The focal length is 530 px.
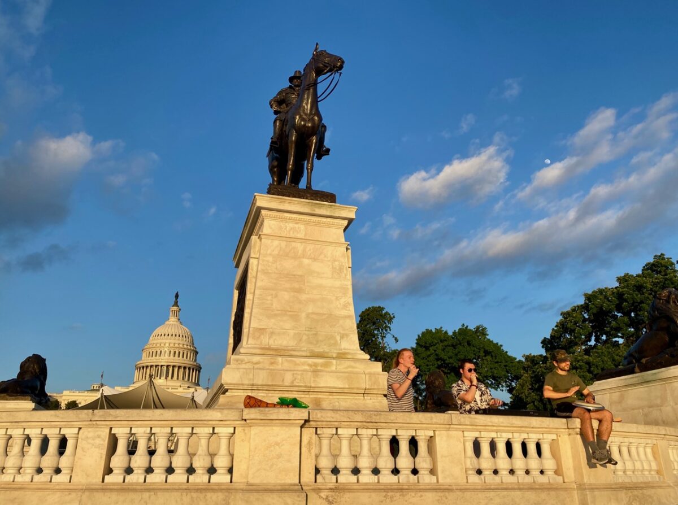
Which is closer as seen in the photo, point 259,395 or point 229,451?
point 229,451

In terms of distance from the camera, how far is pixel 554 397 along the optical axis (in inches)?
300

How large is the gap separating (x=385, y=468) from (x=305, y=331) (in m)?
5.24

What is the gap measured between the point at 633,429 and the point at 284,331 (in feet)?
21.3

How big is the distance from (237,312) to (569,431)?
909cm

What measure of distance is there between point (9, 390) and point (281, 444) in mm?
10025

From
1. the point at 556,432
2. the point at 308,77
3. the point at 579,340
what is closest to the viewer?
the point at 556,432

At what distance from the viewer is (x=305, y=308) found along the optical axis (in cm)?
1166

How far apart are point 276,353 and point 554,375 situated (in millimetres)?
5284

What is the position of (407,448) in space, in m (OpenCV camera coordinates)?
(0.84, 2.39, 6.47)

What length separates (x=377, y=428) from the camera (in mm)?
6516

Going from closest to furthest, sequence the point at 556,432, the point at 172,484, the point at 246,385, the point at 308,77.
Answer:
the point at 172,484, the point at 556,432, the point at 246,385, the point at 308,77

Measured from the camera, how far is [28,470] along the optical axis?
607 centimetres

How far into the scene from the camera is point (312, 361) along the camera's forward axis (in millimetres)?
10570

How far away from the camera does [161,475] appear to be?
5.93m

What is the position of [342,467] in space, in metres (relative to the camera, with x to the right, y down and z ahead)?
(0.04, 2.51, 6.17)

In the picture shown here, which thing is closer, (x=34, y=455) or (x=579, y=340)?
(x=34, y=455)

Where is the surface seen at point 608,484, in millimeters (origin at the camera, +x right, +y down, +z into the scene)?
(3497, 3020, 6871)

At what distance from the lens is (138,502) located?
570 centimetres

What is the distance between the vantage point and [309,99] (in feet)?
46.6

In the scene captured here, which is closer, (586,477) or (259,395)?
(586,477)

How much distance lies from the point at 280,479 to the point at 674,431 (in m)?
6.80

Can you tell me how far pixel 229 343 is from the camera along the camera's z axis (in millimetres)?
13812
